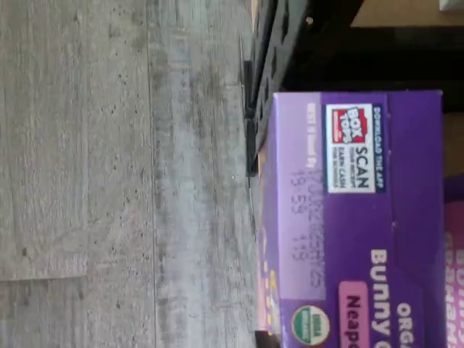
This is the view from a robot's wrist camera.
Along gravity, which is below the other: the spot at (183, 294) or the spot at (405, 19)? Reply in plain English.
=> The spot at (183, 294) is lower.
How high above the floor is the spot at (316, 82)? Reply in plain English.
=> Its height is 13.3 cm.
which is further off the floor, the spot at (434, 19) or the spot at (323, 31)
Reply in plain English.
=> The spot at (323, 31) is higher.
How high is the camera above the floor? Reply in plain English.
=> It's 39.3 cm up.
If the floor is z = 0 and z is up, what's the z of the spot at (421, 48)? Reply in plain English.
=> It's 13.8 cm up.
